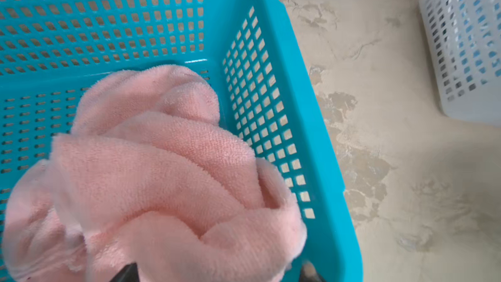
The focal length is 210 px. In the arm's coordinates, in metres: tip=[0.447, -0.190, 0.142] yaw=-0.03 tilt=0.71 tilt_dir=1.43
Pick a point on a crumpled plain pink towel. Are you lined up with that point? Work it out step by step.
Crumpled plain pink towel: at (158, 179)
Where the gripper would land if it went straight down: (214, 246)
Gap right in the picture ~ -0.036 m
Gap up in the picture ~ 0.032 m
Picture right, in the arm's axes = (cos(yaw), sin(yaw)) = (cos(-0.03), sin(-0.03)) = (1.000, -0.030)
Picture up, in the arm's axes = (-sin(yaw), cos(yaw)) = (0.030, 1.000)
Move = gap right * picture right + gap up * picture up = -0.036 * (1.000, -0.030) + 0.032 * (0.030, 1.000) = (-0.035, 0.033) m
New position = tip + move = (0.447, -0.190) + (-0.035, 0.033) = (0.412, -0.157) m
Length of the move = sqrt((-0.035)**2 + 0.033**2) = 0.048 m
Lined up (within 0.02 m)? 0.048 >= 0.02, so no
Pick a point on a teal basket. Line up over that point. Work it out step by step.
Teal basket: at (272, 48)
Where the gripper would land if it went straight down: (214, 246)
Gap right in the picture ~ 0.046 m
Gap up in the picture ~ 0.124 m
Picture right, in the arm's axes = (cos(yaw), sin(yaw)) = (cos(-0.03), sin(-0.03)) = (1.000, -0.030)
Picture up, in the arm's axes = (-sin(yaw), cos(yaw)) = (0.030, 1.000)
Move = gap right * picture right + gap up * picture up = 0.046 * (1.000, -0.030) + 0.124 * (0.030, 1.000) = (0.050, 0.123) m
New position = tip + move = (0.447, -0.190) + (0.050, 0.123) = (0.497, -0.067) m
Length of the move = sqrt(0.050**2 + 0.123**2) = 0.133 m
Lined up already (within 0.02 m)? 0.133 >= 0.02, so no
